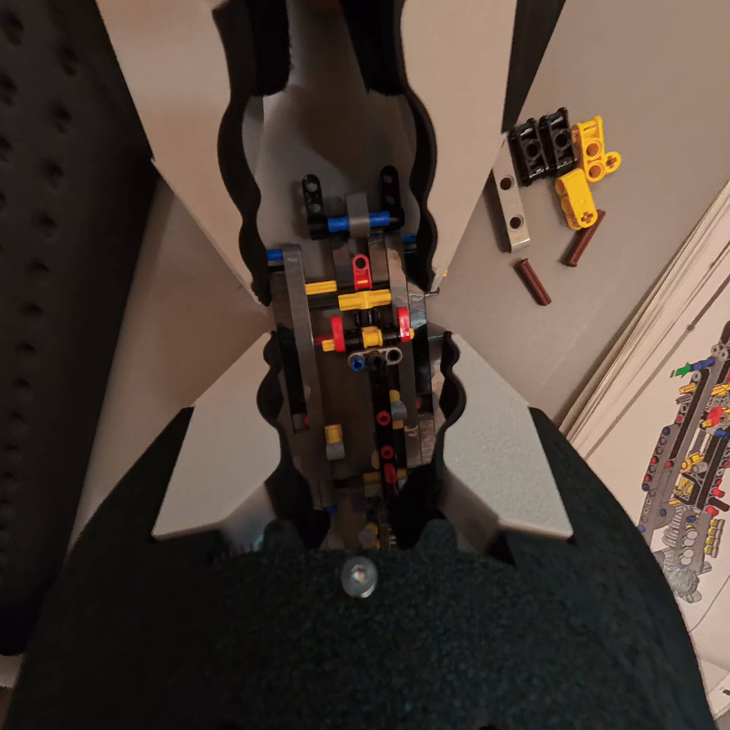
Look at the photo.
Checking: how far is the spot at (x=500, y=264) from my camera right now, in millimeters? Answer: ~143 mm
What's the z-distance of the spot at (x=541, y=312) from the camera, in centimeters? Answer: ~14.6 cm
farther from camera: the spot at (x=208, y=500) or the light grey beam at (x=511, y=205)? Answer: The light grey beam at (x=511, y=205)
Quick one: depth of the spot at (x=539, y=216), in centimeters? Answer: ~13.6 cm
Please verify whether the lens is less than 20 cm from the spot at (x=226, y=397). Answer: Yes
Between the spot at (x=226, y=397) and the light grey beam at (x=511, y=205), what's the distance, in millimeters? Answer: ~135 mm
